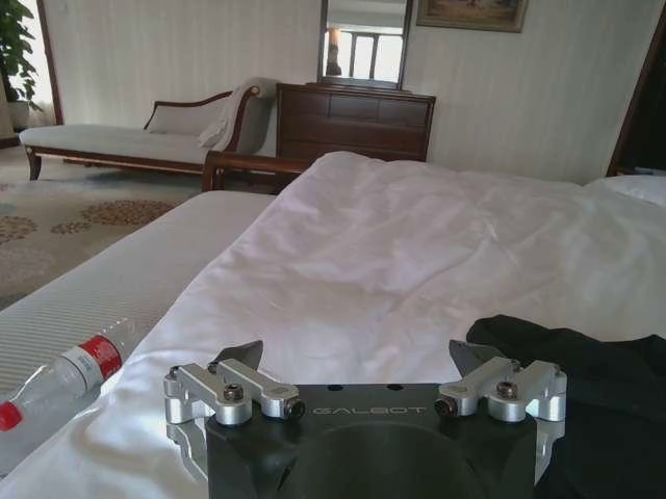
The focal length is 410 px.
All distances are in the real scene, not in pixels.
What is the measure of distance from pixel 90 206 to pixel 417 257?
2.72 metres

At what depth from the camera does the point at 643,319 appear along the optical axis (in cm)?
56.0

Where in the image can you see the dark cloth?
[583,386]

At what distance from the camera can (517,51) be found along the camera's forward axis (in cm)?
319.1

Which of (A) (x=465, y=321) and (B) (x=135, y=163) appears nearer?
(A) (x=465, y=321)

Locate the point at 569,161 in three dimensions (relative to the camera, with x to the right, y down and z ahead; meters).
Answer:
(1.983, -0.791, 3.442)

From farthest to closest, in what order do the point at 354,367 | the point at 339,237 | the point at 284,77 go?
the point at 284,77 > the point at 339,237 > the point at 354,367

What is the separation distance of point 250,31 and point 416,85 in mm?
1431

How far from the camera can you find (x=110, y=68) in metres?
3.54

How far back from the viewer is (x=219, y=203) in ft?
5.02

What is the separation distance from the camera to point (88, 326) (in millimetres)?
739

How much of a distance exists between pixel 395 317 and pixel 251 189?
10.524 feet

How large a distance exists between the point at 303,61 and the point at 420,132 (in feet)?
3.88

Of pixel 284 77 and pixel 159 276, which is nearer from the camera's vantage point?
pixel 159 276

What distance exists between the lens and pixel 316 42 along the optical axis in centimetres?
330.9

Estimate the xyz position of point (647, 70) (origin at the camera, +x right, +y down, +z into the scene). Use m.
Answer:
(2.333, -1.382, 3.040)

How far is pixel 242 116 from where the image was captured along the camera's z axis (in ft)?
9.36

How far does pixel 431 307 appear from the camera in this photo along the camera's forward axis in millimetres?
544
